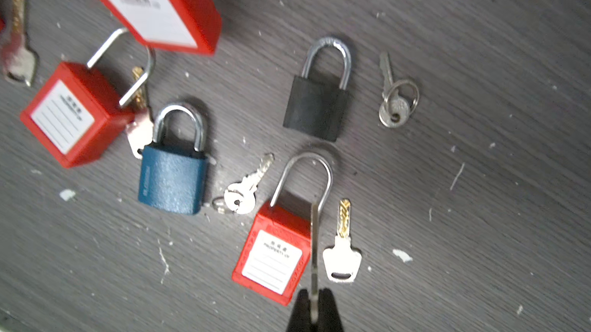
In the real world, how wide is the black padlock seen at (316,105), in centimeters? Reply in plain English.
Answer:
The black padlock seen at (316,105) is roughly 3.0 cm across.
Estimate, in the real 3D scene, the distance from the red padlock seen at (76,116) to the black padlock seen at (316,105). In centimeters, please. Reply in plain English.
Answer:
The estimated distance from the black padlock seen at (316,105) to the red padlock seen at (76,116) is 13.5 cm.
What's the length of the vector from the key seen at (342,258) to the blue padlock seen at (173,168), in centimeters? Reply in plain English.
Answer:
Straight-line distance, the key seen at (342,258) to the blue padlock seen at (173,168): 11.6 cm.
